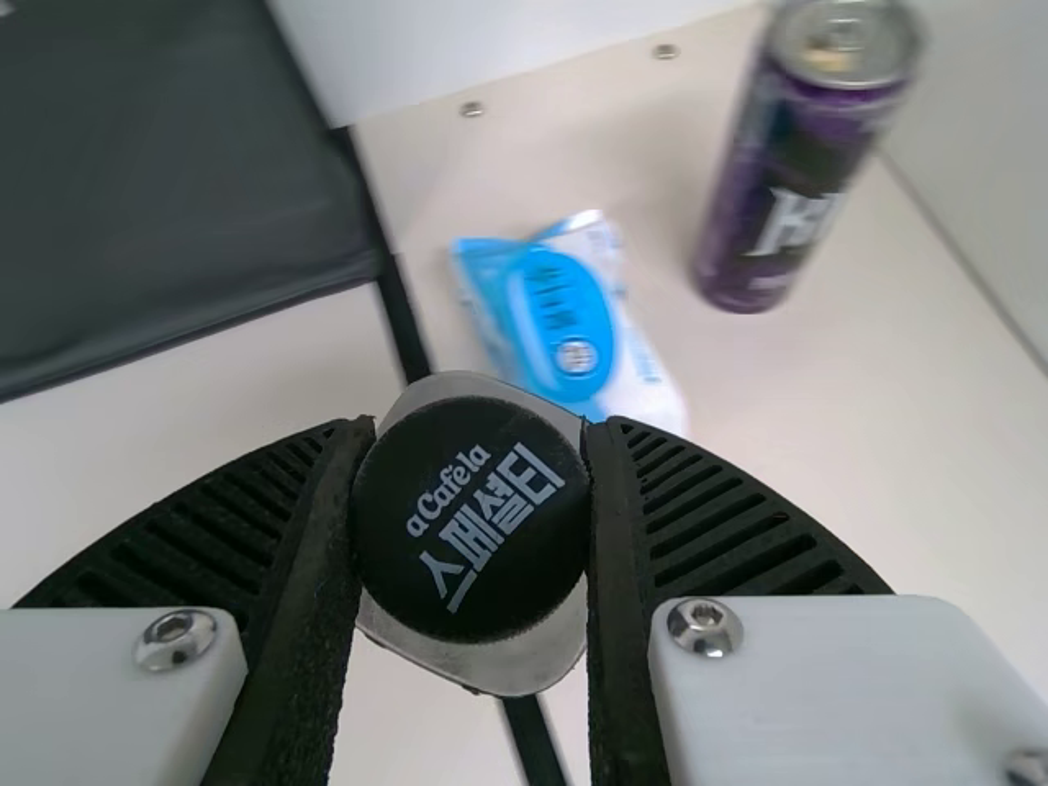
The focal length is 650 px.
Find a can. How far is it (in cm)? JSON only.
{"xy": [835, 66], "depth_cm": 22.5}
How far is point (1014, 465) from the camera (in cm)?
31.5
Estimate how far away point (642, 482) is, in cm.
9.7
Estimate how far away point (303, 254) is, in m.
0.354
